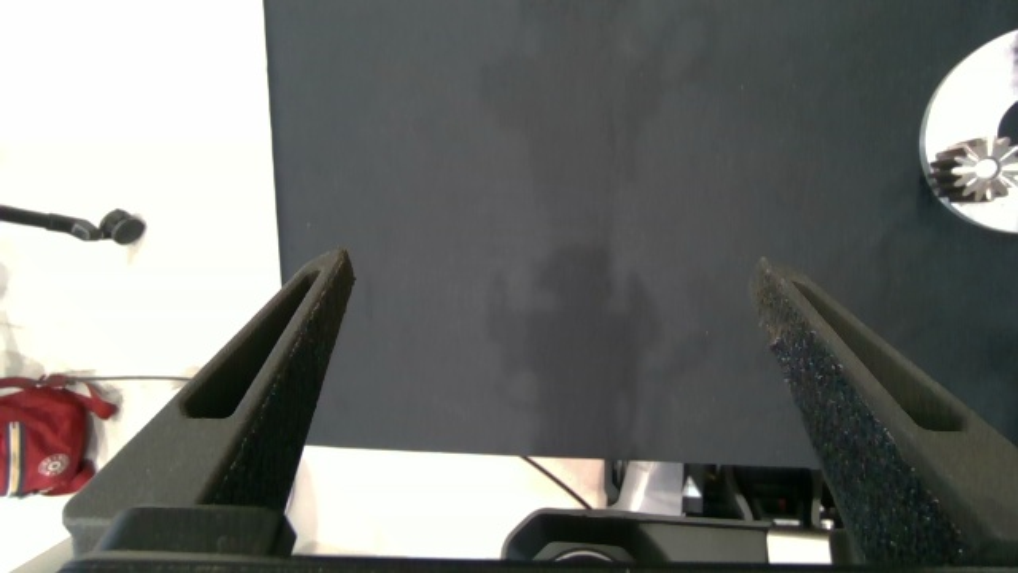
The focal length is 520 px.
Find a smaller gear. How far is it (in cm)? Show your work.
Location: (974, 174)
Opposite edges: (974, 140), (974, 201)
Apparent span = 201 − 140 = 61 px
True span ≈ 4.2 cm
Depth = focal length × true span / apparent span = 520 × 4.2 / 61 = 35.8 cm
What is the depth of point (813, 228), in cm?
40.2
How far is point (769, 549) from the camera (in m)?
0.386
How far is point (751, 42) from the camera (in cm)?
39.6
